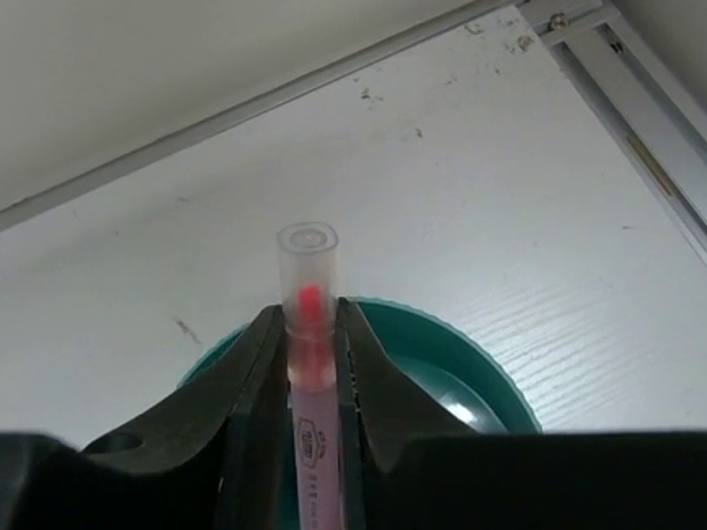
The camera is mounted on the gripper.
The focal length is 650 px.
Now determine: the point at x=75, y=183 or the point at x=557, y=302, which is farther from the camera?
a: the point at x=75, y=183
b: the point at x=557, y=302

a

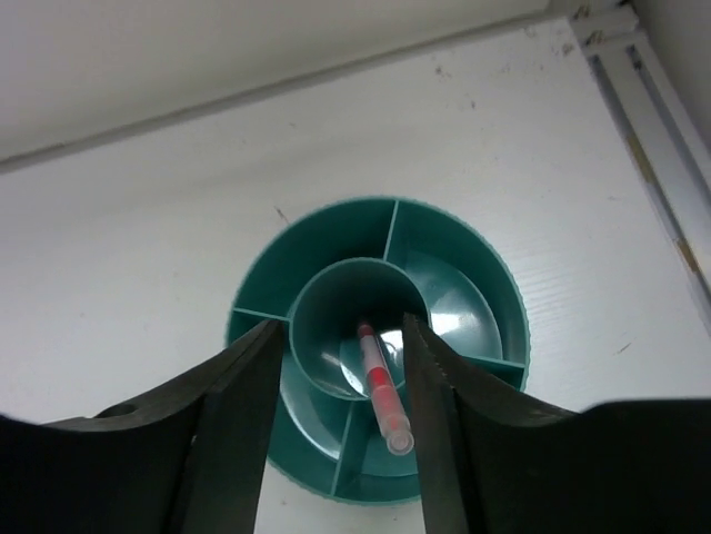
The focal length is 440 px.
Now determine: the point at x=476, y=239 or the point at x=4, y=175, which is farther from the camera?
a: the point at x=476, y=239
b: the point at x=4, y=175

b

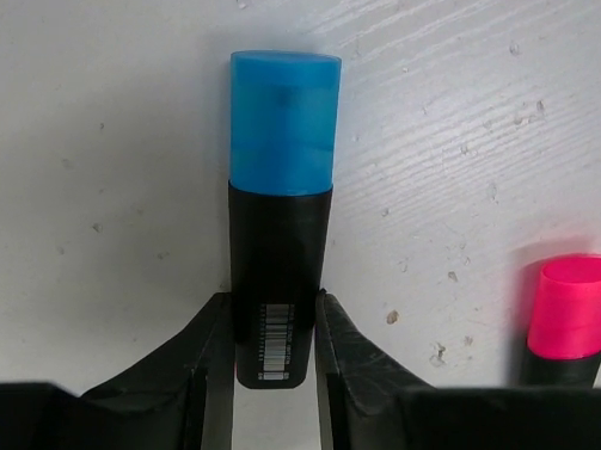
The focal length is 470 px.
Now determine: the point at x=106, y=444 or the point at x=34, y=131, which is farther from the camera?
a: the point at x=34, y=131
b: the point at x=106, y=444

a

